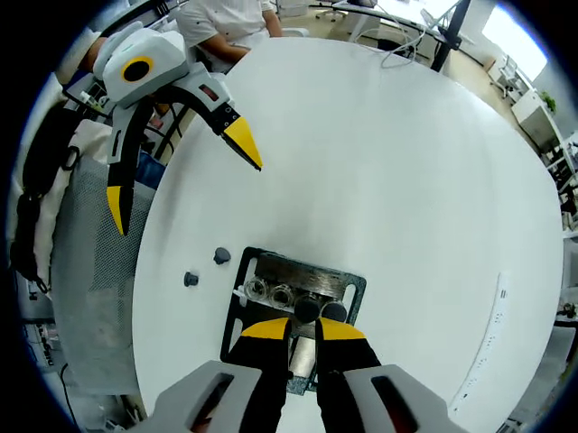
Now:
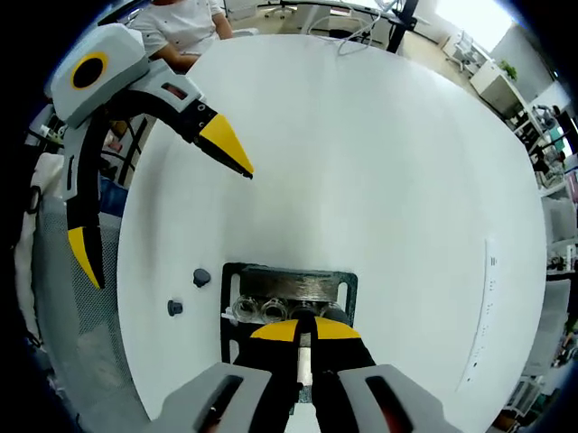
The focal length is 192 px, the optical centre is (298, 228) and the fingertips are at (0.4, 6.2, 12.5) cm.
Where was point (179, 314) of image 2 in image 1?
[193, 286]
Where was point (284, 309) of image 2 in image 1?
[291, 296]
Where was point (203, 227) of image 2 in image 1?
[230, 211]
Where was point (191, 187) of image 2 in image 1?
[223, 173]
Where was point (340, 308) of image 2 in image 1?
[343, 306]
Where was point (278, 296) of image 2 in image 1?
[288, 283]
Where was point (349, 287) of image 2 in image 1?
[356, 289]
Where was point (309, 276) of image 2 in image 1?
[320, 270]
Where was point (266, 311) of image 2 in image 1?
[275, 294]
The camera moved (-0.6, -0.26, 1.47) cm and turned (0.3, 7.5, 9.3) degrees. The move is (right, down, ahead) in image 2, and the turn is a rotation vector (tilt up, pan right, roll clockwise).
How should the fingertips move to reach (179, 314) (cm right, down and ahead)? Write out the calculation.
Same point in image 1: (193, 286)
Lens distortion: too large to triangulate
Depth ~ 17.4 cm
Right of the camera ~ -13.8 cm
Down from the camera ~ 10.0 cm
Offset = (right, down, depth) - fingertips = (-13.8, 10.0, 17.4) - (0.4, 6.2, 12.5) = (-14.2, 3.8, 4.9) cm
Would the fingertips close on that exact spot? no
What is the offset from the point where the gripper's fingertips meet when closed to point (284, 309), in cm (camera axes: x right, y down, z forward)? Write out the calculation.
Same point in image 1: (291, 296)
Lens distortion: small
Without the rotation = (291, 296) rotated by (-0.3, -7.5, -9.3) degrees = (277, 300)
Parallax in y = 300 - 309 = -9 px, too small to triangulate
Depth ~ 13.5 cm
Right of the camera ~ -1.0 cm
Down from the camera ~ 6.1 cm
Offset = (right, down, depth) - fingertips = (-1.0, 6.1, 13.5) - (0.4, 6.2, 12.5) = (-1.4, -0.1, 1.0) cm
Would the fingertips close on that exact spot? maybe
